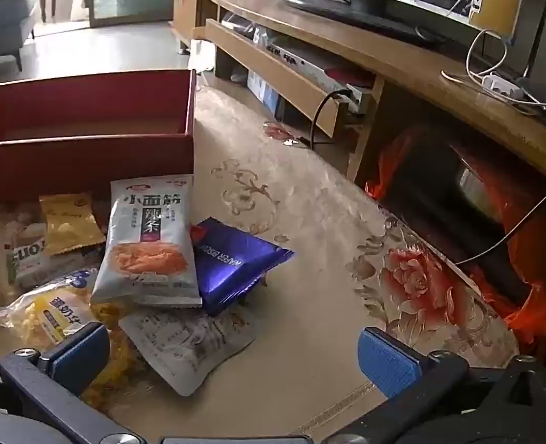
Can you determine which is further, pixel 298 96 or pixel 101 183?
pixel 298 96

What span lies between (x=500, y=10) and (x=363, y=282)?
1.597ft

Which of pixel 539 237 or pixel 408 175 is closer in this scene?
pixel 539 237

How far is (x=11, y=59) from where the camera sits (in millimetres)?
1509

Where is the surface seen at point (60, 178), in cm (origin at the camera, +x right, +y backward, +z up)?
(-19.0, -30.8, 4.2)

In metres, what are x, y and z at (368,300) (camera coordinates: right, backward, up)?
(0.074, -0.289, -0.059)

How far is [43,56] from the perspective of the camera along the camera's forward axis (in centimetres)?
162.7

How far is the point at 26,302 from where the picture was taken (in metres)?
0.20

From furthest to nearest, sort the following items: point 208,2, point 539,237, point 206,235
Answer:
point 208,2, point 539,237, point 206,235

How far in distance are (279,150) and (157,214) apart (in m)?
0.20

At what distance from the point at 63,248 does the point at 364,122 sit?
0.43 m

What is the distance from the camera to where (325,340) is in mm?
258

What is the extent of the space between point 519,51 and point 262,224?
24.13 inches

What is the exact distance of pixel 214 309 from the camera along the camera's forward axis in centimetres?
23.4

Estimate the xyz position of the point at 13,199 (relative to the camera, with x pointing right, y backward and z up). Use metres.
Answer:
(-0.248, -0.311, 0.025)

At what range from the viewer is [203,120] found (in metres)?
0.47

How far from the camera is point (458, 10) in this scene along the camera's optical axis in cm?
51.2

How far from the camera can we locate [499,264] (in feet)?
1.35

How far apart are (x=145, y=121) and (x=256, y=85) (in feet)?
1.77

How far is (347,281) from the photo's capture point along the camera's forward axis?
0.985 ft

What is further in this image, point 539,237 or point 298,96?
point 298,96

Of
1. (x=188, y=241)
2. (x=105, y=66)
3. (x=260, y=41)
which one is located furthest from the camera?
(x=105, y=66)

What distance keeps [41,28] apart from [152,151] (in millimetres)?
2901
